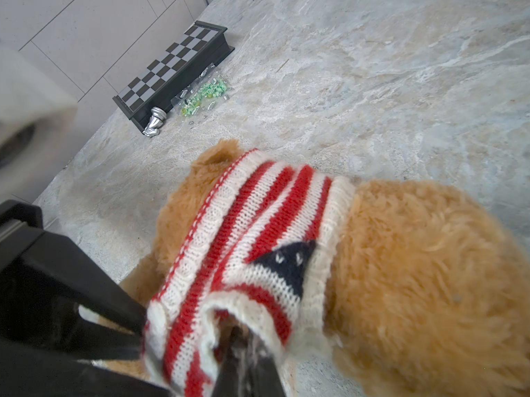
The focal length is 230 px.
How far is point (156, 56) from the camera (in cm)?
65.0
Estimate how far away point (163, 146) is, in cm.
41.6
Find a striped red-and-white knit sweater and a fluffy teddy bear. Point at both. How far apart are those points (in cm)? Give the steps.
Striped red-and-white knit sweater: pixel (251, 266), depth ≈ 9.3 cm
Fluffy teddy bear: pixel (444, 320), depth ≈ 8.4 cm
Difference across the image ≈ 7.2 cm
Depth difference = 9.3 − 8.4 = 0.9 cm
Distance = √(difference across the image² + depth difference²) = √(7.2² + 0.9²) = 7.3 cm
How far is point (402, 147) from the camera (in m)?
0.247
